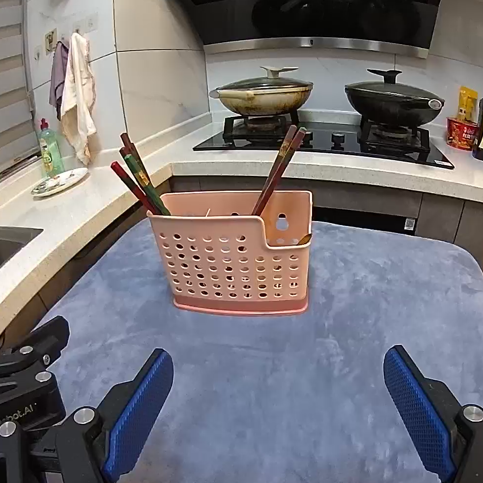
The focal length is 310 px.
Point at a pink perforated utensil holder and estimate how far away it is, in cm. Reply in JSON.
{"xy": [236, 262], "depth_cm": 34.5}
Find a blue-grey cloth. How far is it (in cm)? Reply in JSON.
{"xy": [277, 409], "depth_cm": 29.0}
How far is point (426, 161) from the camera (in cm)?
72.5
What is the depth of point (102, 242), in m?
0.568
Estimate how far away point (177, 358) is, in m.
0.338
